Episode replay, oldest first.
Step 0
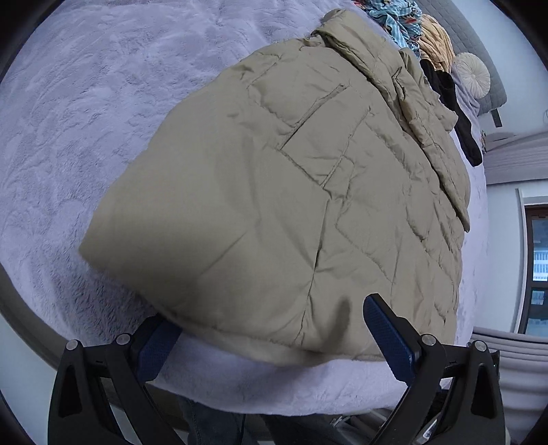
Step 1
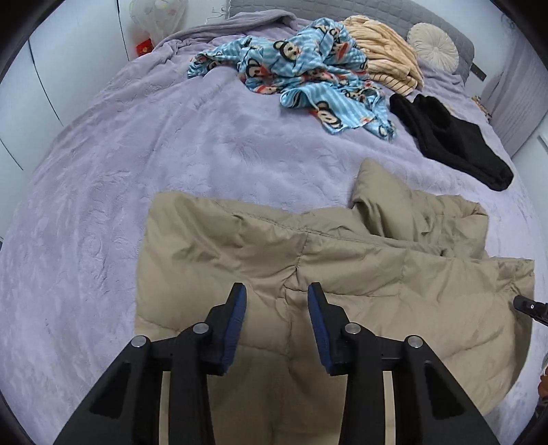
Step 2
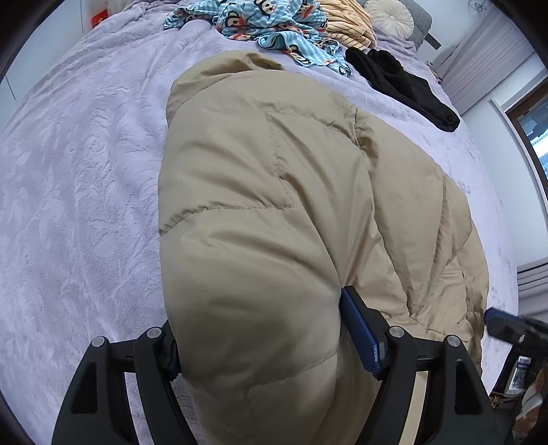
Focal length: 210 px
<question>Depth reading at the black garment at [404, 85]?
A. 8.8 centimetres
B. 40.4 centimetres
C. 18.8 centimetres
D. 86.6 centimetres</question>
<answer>B. 40.4 centimetres</answer>
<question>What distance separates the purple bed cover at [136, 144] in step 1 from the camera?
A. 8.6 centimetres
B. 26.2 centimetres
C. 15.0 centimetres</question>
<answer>B. 26.2 centimetres</answer>
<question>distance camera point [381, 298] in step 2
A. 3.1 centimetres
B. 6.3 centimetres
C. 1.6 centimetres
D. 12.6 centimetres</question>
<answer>D. 12.6 centimetres</answer>
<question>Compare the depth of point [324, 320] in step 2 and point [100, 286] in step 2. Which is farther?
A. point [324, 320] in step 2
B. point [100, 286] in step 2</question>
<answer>B. point [100, 286] in step 2</answer>
